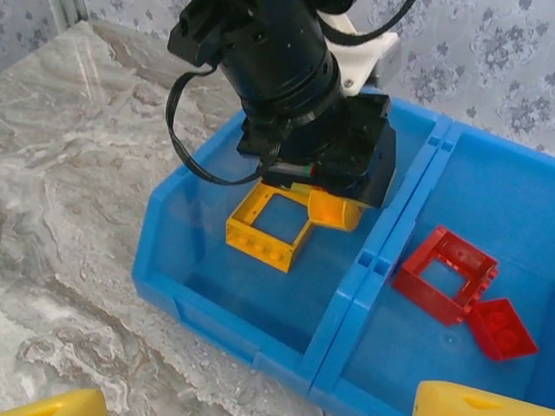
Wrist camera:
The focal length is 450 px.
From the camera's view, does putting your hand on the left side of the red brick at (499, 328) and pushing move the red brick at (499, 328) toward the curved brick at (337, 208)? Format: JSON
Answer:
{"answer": "no"}
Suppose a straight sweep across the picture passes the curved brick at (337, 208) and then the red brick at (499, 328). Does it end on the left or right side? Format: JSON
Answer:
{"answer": "right"}
